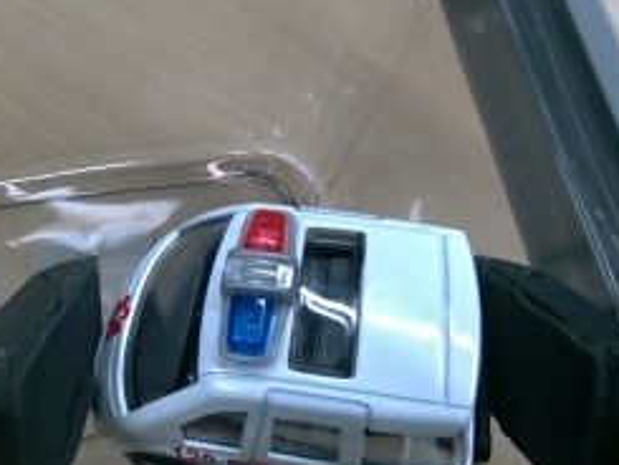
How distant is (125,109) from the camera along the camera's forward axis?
0.807 feet

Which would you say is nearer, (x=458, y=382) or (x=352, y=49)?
(x=458, y=382)

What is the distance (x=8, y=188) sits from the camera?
0.221 m

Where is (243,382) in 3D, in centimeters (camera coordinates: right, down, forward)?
(-1.0, 2.2, 7.7)

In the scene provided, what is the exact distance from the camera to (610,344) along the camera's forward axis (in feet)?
0.243

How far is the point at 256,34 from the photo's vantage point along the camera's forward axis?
27.4 cm

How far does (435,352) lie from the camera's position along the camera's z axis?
82 millimetres

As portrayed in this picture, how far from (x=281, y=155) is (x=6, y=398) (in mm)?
200

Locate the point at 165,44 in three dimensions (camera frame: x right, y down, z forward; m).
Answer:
(-0.070, -0.091, 0.262)

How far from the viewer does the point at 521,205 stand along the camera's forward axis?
128mm

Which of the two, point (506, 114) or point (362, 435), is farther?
point (506, 114)

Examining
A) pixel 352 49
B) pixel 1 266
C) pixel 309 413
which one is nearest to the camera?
pixel 309 413

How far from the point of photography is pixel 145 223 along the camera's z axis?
0.754 feet

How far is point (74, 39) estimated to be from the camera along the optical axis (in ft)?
0.835

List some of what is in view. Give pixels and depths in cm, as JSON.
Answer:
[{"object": "white toy ambulance", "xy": [334, 332], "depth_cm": 8.4}]

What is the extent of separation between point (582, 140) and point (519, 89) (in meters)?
0.017

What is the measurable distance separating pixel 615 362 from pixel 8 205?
0.730 feet
